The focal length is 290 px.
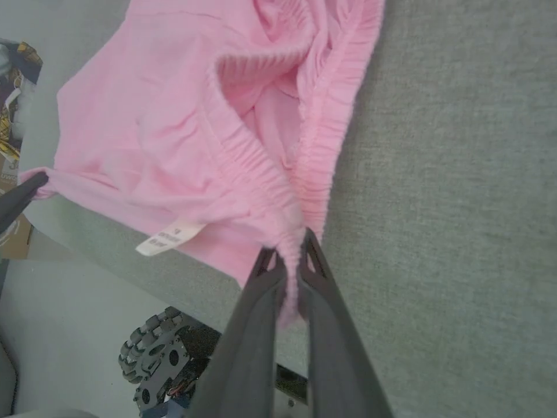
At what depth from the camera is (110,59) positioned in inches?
9.81

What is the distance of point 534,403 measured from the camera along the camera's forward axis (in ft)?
0.283

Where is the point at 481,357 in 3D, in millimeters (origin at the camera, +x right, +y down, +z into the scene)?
(70, 51, 96)

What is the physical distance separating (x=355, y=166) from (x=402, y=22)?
0.206 ft

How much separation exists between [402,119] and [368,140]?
15mm

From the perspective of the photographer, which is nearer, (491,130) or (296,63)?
(491,130)

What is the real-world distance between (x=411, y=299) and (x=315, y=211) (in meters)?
0.052

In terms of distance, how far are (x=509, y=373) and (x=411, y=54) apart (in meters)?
0.122

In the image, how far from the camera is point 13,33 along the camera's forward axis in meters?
1.429

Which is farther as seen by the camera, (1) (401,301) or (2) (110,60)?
(2) (110,60)

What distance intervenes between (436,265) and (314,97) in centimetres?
9.0

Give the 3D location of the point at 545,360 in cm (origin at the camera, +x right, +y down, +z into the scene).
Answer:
(8.4, 4.8, 8.6)

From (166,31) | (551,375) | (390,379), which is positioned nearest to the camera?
(551,375)

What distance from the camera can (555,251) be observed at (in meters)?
0.087

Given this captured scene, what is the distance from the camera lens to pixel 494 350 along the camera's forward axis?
0.310 ft

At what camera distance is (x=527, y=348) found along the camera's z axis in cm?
8.9

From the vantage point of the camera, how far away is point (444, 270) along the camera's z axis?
0.344 ft

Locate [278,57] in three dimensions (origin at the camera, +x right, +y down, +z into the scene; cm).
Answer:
(0.0, -7.7, 14.4)

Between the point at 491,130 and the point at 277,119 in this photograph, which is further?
the point at 277,119

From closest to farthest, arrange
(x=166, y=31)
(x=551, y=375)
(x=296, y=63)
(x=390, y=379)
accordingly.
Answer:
1. (x=551, y=375)
2. (x=390, y=379)
3. (x=296, y=63)
4. (x=166, y=31)

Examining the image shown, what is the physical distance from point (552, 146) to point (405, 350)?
8.7cm

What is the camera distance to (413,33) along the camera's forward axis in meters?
0.115

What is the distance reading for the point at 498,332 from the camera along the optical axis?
0.309ft
